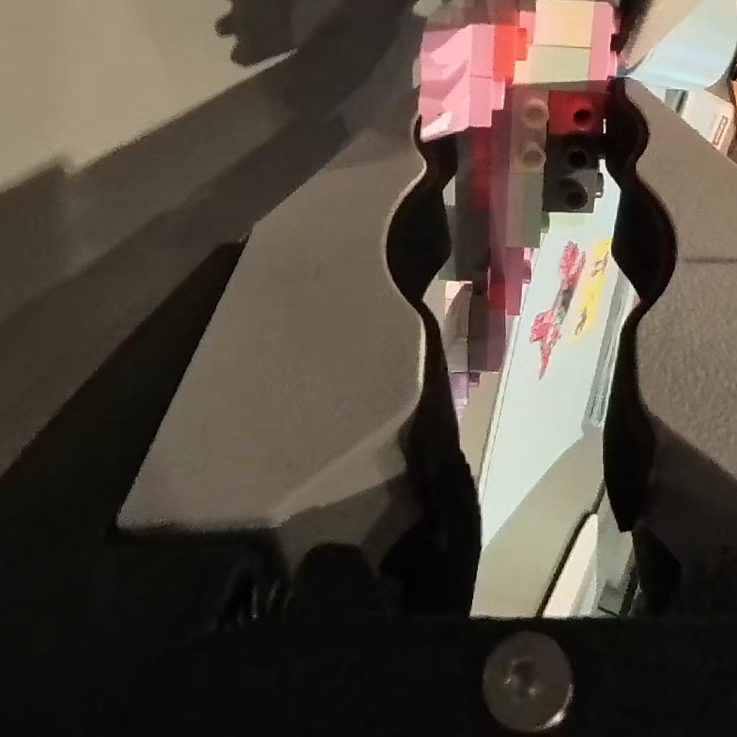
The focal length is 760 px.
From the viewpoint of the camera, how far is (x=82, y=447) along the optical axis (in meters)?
0.082

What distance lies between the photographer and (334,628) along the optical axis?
6.2 centimetres

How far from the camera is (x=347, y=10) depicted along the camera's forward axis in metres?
0.140

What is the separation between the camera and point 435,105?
0.333 ft
